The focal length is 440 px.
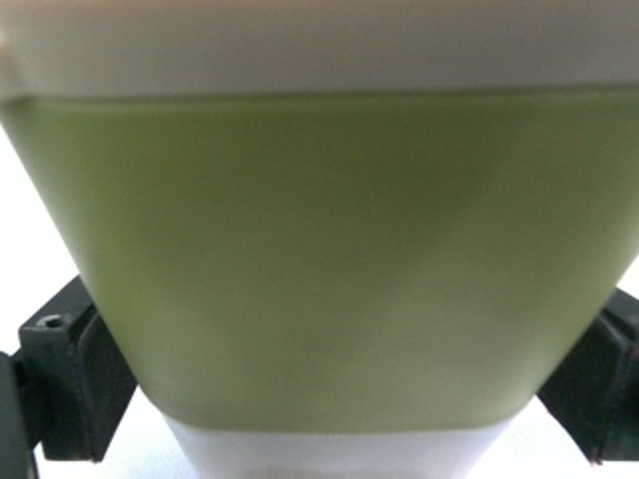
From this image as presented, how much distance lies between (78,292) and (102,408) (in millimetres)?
20

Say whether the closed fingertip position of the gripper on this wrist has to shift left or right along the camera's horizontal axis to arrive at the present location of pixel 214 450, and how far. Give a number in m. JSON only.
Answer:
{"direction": "left", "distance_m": 0.017}

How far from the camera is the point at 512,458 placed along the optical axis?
0.405ft

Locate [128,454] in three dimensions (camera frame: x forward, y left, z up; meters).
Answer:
(0.120, 0.055, -0.062)

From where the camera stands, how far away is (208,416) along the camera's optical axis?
0.211 ft

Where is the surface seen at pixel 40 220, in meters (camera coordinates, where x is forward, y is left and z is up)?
(0.188, 0.128, 0.009)

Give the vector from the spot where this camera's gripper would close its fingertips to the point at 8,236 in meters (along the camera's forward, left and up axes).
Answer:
(0.068, 0.137, 0.008)

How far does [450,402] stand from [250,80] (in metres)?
0.05

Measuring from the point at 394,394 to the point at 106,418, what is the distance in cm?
4.8

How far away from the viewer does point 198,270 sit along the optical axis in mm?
45

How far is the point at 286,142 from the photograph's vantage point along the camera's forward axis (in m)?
0.04

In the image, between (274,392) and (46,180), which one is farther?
(274,392)

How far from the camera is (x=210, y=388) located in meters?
0.06

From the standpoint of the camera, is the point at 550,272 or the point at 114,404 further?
the point at 114,404

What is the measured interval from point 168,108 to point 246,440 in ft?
0.18

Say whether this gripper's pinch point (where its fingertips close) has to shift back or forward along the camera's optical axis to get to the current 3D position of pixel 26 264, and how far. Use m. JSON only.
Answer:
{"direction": "forward", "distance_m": 0.056}

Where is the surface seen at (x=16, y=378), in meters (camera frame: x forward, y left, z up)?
(0.061, 0.045, -0.021)

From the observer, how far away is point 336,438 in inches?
2.73

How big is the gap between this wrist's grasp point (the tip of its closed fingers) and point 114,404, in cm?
5.7

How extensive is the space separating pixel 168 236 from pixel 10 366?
3.9cm

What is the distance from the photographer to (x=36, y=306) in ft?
0.51

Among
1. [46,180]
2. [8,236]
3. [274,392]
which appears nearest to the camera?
[46,180]

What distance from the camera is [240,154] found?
0.04 m

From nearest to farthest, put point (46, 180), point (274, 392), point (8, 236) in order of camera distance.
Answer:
1. point (46, 180)
2. point (274, 392)
3. point (8, 236)

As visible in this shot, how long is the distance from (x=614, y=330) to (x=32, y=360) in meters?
0.09

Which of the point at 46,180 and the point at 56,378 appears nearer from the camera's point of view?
the point at 46,180

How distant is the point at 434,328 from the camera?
0.05m
